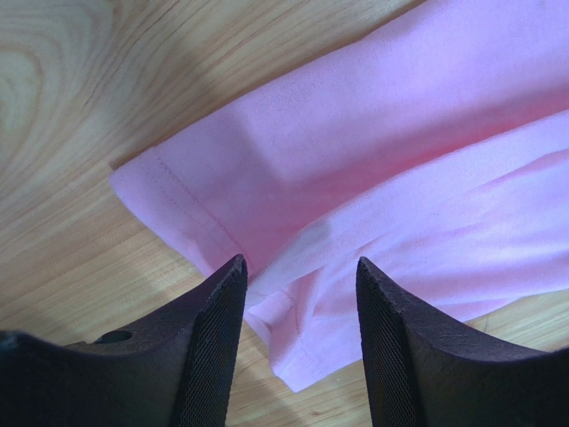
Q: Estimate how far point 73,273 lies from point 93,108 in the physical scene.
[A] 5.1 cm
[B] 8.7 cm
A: B
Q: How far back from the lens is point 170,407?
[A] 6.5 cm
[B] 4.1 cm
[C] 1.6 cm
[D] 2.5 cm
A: A
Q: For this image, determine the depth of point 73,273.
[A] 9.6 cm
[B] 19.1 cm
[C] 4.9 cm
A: B
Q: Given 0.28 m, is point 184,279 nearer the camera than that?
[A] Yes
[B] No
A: A
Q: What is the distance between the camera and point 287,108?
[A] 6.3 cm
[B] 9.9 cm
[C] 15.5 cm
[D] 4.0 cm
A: C
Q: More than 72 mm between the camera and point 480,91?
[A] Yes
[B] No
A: A
